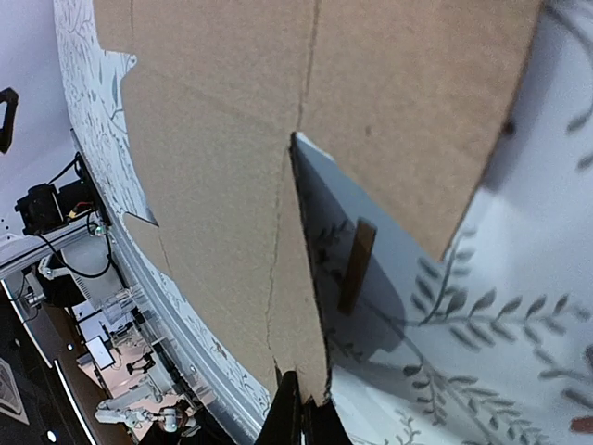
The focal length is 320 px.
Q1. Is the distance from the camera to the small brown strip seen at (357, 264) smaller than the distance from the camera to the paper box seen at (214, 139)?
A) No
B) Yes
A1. B

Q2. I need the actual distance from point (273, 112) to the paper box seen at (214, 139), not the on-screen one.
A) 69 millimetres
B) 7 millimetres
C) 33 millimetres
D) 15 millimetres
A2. C

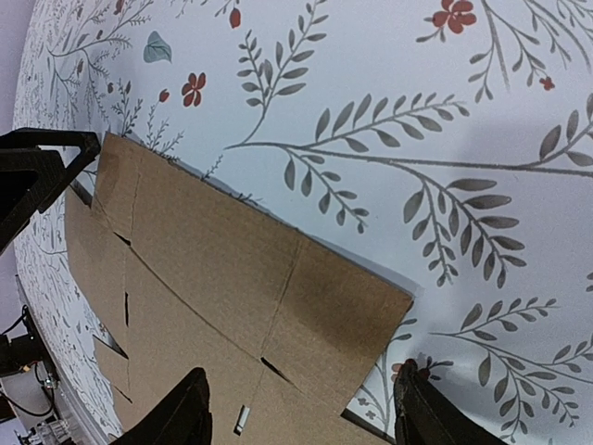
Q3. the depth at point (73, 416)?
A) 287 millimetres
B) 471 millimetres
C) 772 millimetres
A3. B

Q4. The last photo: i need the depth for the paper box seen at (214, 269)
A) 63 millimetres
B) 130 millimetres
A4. B

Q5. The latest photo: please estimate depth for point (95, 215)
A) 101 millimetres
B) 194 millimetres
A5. B

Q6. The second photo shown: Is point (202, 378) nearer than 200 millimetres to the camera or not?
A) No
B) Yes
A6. B

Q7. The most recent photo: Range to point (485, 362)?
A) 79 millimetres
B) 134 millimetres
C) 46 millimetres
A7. A

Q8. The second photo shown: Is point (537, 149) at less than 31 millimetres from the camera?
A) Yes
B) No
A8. B

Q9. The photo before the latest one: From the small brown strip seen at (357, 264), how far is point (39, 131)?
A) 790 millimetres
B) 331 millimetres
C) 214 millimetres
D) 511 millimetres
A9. A

